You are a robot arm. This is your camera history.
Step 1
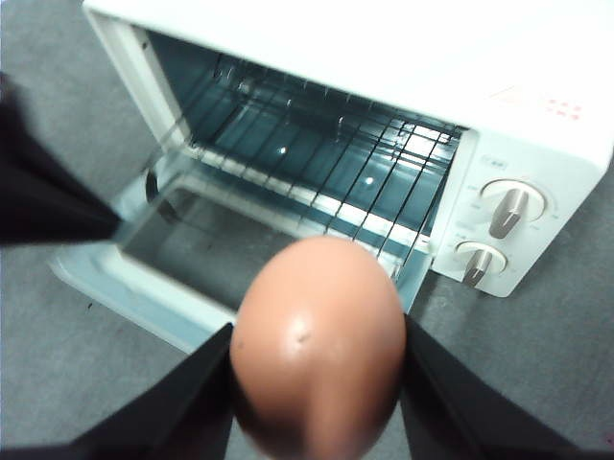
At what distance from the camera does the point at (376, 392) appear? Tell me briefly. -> It's about 0.087 m away.
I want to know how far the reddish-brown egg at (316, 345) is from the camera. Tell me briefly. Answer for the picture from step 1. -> It's 0.084 m away.
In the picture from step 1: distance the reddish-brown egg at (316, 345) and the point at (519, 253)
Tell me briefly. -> roughly 0.256 m
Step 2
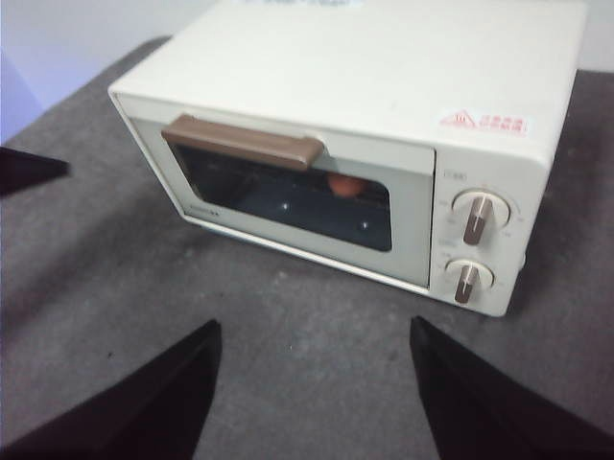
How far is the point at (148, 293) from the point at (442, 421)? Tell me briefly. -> Around 0.441 m.
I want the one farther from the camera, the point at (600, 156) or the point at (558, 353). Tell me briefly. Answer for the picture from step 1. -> The point at (558, 353) is the more distant one.
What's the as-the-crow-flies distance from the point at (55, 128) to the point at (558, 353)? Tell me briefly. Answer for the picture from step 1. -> Close to 0.596 m.
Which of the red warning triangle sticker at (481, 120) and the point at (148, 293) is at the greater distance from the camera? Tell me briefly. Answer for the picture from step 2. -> The point at (148, 293) lies farther out.
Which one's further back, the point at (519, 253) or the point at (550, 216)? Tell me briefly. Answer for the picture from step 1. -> The point at (519, 253) is further.
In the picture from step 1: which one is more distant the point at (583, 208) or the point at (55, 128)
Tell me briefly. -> The point at (55, 128) is further.
